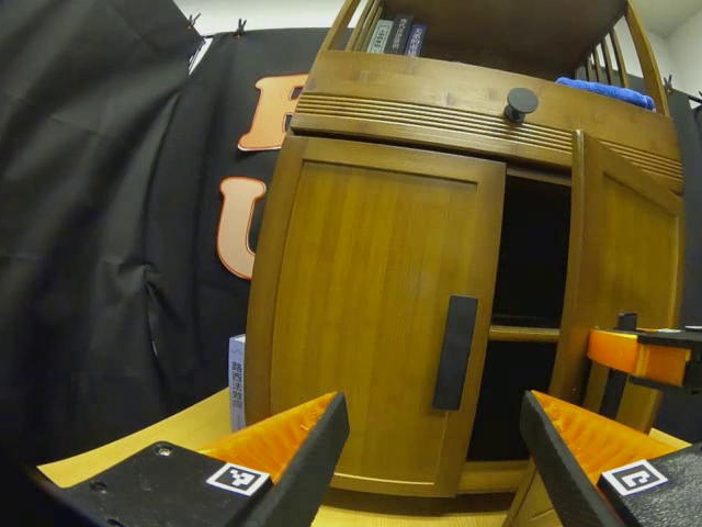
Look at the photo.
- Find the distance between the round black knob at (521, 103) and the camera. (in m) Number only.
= 0.319
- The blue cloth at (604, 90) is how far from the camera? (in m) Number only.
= 0.353
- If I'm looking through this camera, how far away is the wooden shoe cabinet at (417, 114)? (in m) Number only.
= 0.368
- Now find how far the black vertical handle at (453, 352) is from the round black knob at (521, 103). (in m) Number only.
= 0.317
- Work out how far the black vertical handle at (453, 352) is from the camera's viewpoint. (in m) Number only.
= 0.326
